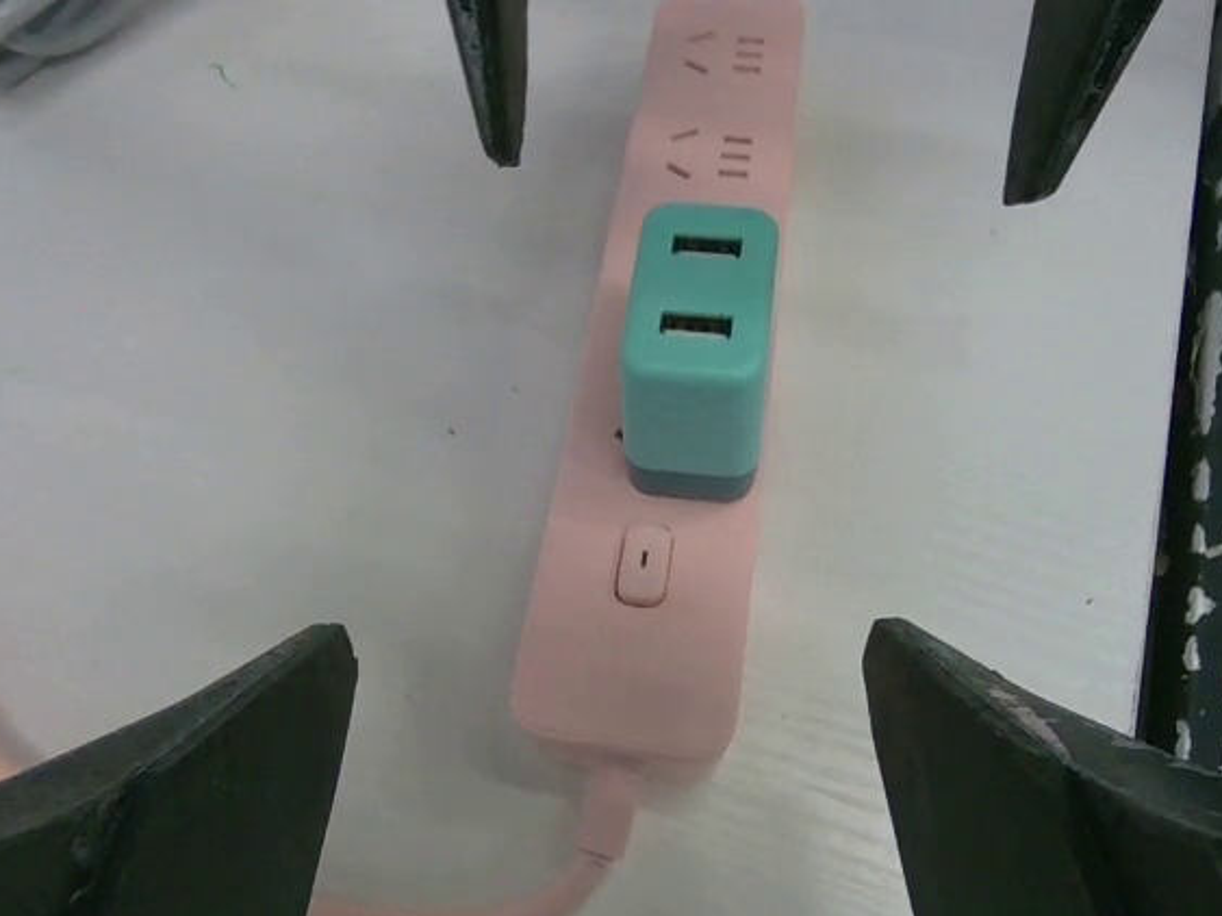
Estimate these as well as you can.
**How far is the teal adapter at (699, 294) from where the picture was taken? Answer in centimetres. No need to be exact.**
17 cm.

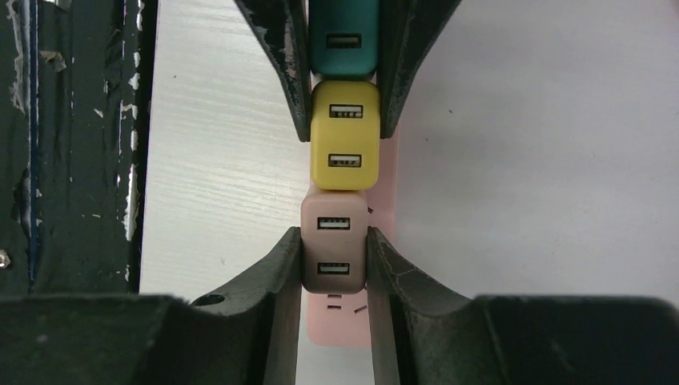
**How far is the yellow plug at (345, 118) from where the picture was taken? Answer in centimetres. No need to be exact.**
13 cm.

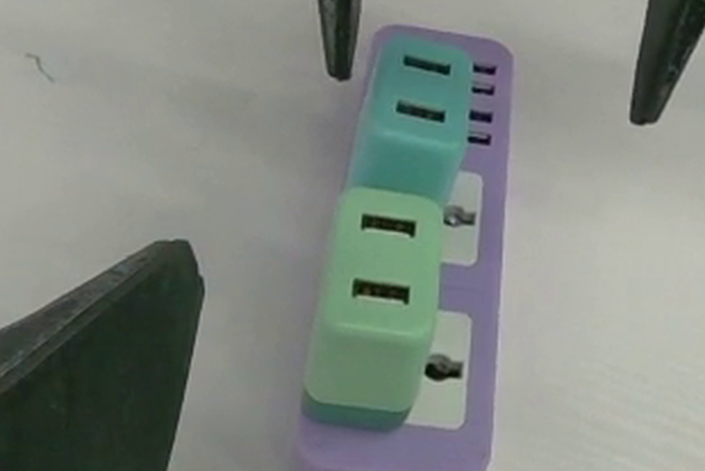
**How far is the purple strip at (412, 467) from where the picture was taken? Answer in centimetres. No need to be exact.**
23 cm.

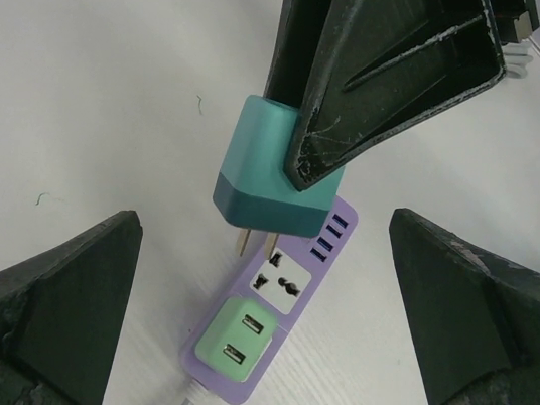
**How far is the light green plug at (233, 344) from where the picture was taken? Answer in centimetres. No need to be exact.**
23 cm.

